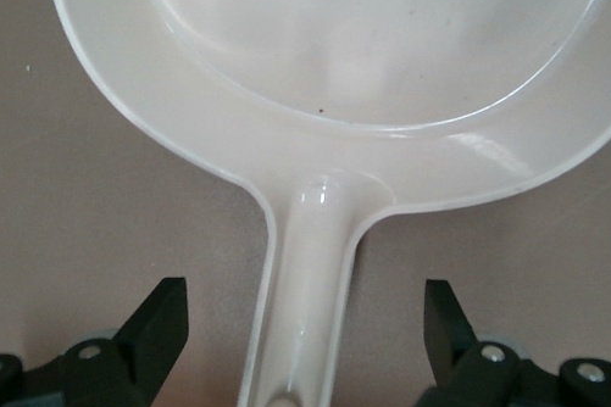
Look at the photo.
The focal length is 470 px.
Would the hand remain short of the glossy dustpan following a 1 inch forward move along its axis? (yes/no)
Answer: Yes
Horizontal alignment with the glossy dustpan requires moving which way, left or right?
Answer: Right
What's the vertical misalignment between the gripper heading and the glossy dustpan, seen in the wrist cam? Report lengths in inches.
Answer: Up by 4.1 inches
